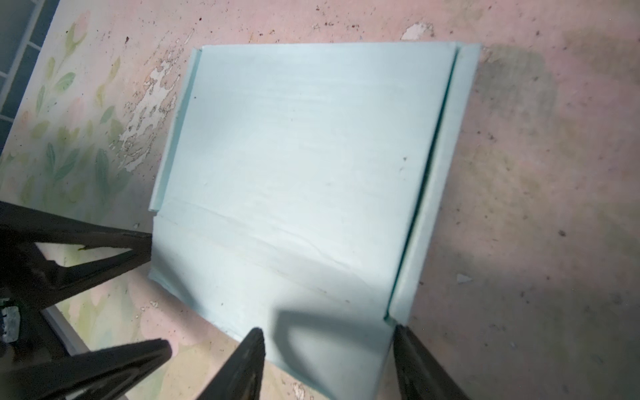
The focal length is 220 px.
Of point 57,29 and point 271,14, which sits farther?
point 57,29

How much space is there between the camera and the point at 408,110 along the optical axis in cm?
9.0

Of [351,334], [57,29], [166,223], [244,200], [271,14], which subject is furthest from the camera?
[57,29]

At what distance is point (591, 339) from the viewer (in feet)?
0.304

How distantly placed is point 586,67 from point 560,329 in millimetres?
114

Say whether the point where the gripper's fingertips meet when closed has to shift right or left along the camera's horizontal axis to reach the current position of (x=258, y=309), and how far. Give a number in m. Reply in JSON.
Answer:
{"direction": "left", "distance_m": 0.030}

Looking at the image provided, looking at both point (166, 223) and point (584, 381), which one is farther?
point (166, 223)

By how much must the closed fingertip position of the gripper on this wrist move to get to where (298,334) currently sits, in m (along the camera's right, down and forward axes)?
(-0.011, 0.000, 0.003)

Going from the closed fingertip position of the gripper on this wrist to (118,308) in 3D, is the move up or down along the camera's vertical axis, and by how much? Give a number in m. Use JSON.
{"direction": "down", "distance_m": 0.032}

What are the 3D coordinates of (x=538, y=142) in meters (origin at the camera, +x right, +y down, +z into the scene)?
(0.102, -0.031, 0.109)

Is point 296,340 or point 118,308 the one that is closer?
point 296,340

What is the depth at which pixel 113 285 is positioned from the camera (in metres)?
0.208

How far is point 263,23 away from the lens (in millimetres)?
187

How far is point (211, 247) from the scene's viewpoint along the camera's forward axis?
0.120 meters

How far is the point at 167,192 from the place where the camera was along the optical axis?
0.453 ft

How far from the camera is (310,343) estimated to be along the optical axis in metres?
0.095

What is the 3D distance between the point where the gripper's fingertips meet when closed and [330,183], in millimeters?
61

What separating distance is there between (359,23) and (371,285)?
160 mm

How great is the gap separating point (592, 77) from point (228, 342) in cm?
24.3

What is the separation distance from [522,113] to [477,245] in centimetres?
6.6

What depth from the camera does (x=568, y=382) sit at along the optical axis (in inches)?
3.67

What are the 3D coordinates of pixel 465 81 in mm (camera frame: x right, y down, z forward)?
(52, -45, 85)

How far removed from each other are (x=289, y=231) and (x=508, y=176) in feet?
0.359

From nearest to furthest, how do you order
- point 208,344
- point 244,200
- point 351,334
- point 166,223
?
point 351,334, point 244,200, point 166,223, point 208,344

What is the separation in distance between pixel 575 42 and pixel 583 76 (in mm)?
17

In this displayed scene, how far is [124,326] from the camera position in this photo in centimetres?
19.5

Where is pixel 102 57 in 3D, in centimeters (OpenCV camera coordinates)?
(-27.5, -17.6, 27.8)
